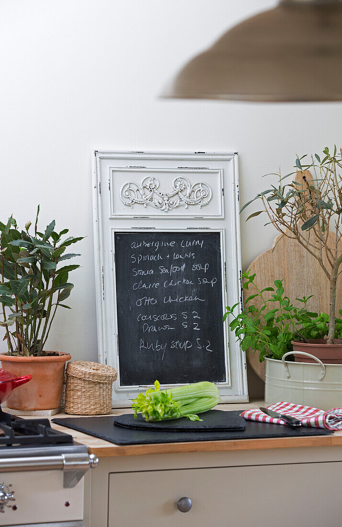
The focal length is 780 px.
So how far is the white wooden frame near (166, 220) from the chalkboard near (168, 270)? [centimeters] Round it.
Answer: around 15 centimeters
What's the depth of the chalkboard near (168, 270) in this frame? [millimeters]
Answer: around 2322 millimeters
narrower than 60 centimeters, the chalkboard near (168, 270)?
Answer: yep
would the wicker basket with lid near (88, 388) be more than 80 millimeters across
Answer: yep
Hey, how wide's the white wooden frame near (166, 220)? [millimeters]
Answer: around 432 millimeters
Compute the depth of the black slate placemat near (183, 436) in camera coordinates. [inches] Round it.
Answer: around 73 inches
